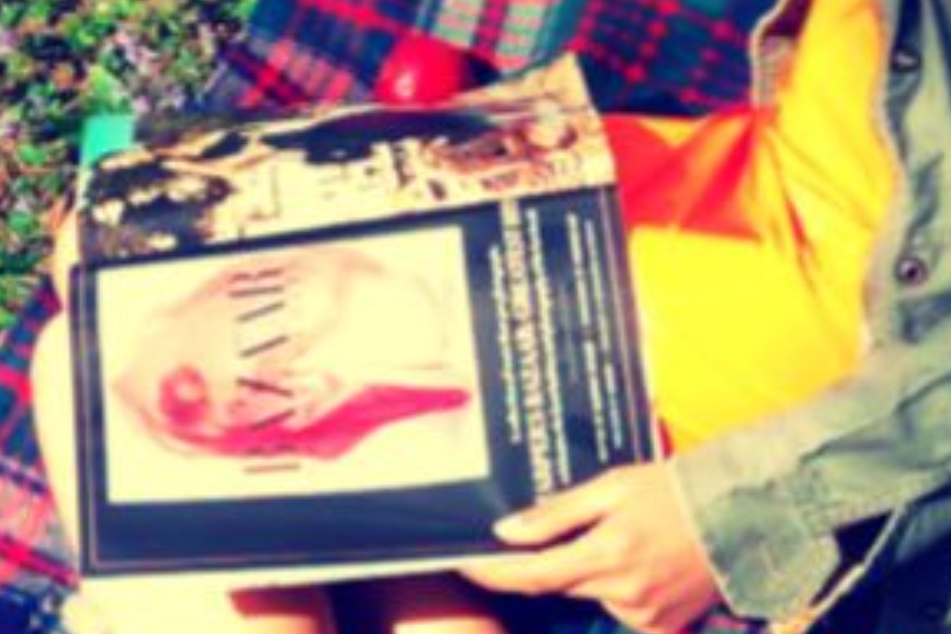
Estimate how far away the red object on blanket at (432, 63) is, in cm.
346.5
